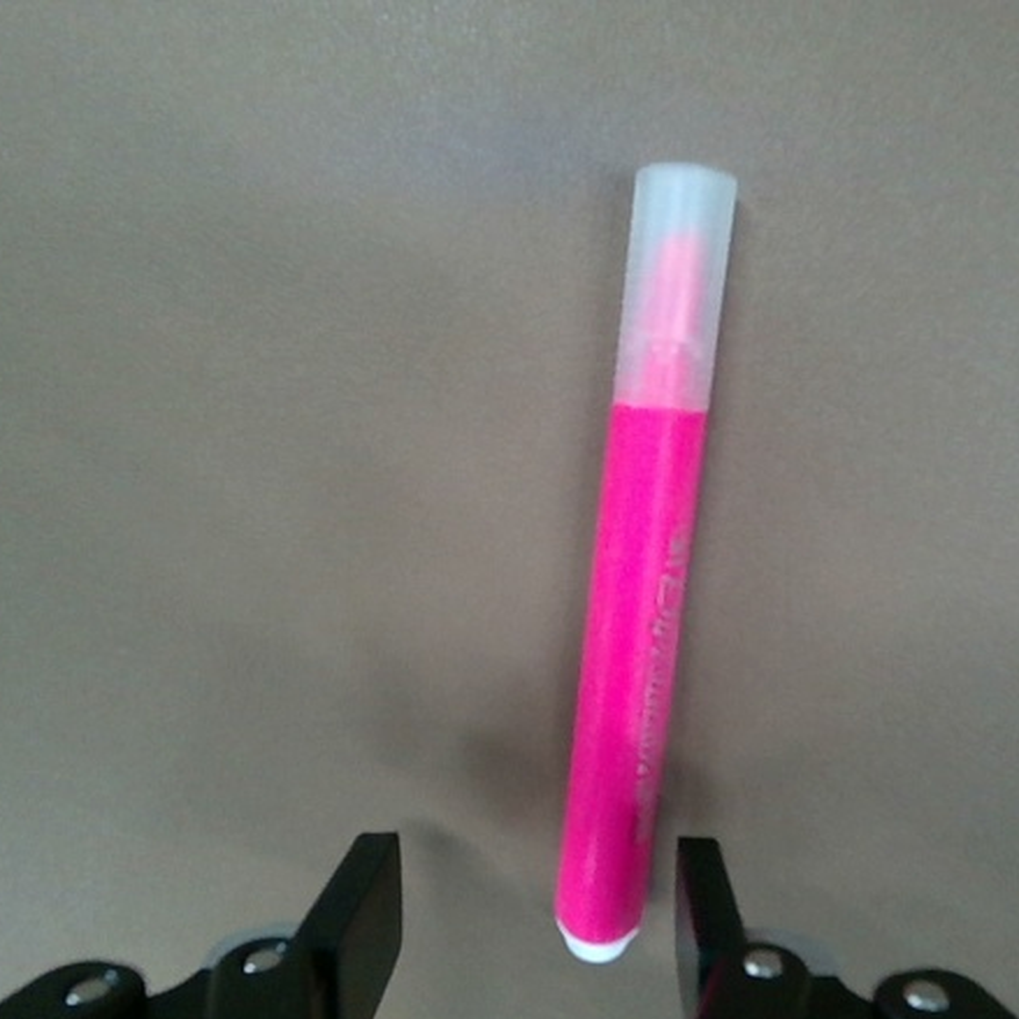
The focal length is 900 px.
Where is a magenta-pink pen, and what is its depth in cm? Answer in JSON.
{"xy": [644, 627], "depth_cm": 14.3}
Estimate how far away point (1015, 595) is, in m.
0.147
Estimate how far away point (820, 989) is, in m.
0.115
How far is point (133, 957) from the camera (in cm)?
18.0
